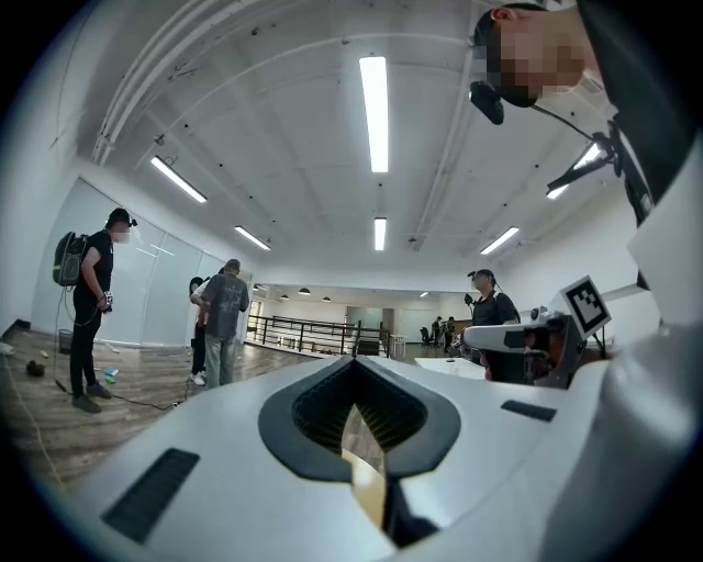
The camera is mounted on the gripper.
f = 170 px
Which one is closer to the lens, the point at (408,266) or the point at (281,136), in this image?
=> The point at (281,136).
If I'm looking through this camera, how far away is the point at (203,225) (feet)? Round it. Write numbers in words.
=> Eleven feet.
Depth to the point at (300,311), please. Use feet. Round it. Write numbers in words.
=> Nineteen feet.
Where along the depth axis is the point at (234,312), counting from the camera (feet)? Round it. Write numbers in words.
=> Five feet.
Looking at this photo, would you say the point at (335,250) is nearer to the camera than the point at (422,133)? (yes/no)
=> No.
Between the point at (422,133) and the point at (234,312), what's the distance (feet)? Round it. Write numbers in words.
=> Eleven feet.
